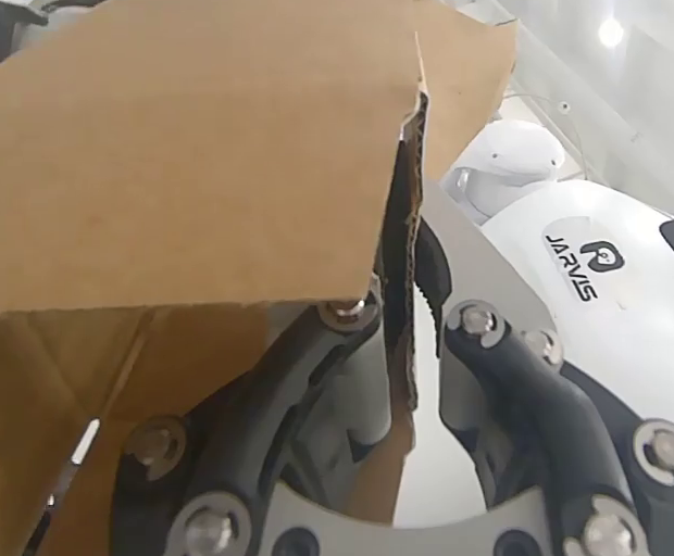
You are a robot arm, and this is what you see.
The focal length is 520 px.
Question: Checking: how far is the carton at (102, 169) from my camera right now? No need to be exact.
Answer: around 0.09 m

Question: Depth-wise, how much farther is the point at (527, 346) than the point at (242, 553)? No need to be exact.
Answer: around 0.02 m

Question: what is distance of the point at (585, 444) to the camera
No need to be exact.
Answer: around 0.07 m

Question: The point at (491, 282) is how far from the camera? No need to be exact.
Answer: around 0.10 m

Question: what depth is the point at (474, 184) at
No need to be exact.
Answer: around 0.63 m

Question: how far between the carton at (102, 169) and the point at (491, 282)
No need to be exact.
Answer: around 0.07 m

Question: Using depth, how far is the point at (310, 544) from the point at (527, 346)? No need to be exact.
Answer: around 0.04 m

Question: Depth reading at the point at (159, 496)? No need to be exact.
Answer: around 0.08 m

